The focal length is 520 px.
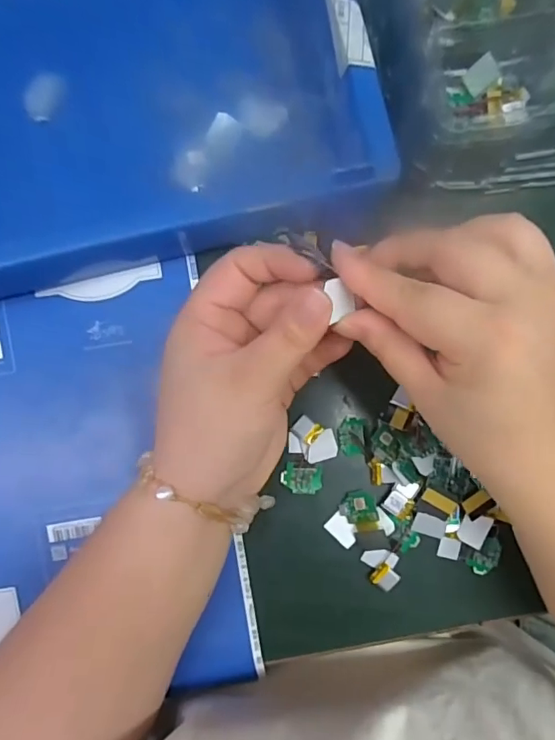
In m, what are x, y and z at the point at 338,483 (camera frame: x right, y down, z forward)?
(0.039, 0.073, 0.322)

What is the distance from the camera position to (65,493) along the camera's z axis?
0.328 metres

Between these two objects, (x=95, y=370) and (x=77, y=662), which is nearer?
(x=77, y=662)

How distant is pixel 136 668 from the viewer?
0.246m

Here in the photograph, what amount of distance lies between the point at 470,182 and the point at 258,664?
0.324m

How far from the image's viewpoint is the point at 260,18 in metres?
0.354

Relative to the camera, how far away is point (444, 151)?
30.2 cm

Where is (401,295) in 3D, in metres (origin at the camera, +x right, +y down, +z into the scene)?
(0.052, -0.030, 0.220)

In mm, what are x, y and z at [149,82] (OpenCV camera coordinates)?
(-75, -167, 344)

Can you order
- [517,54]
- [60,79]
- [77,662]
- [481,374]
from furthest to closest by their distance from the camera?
1. [60,79]
2. [517,54]
3. [77,662]
4. [481,374]

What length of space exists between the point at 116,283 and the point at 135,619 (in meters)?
0.198

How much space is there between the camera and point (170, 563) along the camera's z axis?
24.4 cm

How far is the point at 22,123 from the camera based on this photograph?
1.111 ft

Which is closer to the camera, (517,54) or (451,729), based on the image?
(451,729)

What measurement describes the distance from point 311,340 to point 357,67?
0.154 meters

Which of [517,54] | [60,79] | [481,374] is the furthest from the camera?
[60,79]

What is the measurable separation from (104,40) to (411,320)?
0.887 feet

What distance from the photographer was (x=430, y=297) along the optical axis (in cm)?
21.5

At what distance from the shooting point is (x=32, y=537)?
320mm

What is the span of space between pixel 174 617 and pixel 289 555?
0.088 m

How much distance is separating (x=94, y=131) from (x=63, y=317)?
11.0 centimetres

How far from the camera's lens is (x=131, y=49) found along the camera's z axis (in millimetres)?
350

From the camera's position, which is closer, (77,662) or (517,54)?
(77,662)
